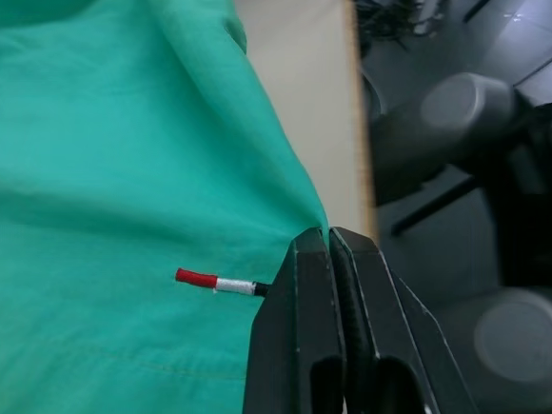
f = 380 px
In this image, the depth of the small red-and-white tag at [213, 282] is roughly 104 millimeters.
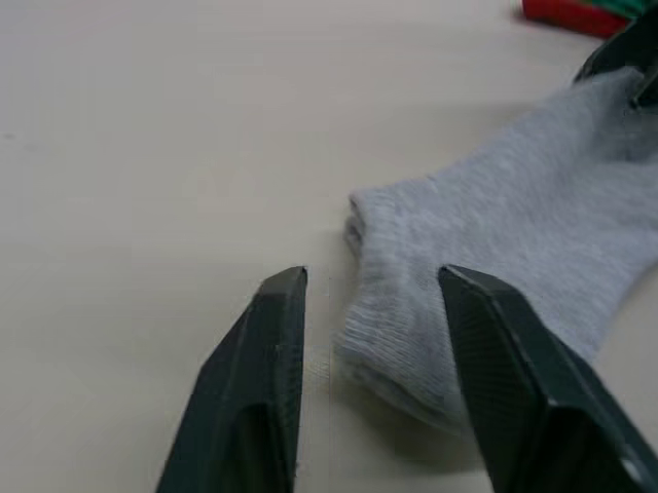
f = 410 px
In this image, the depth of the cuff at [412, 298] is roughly 100 millimeters.
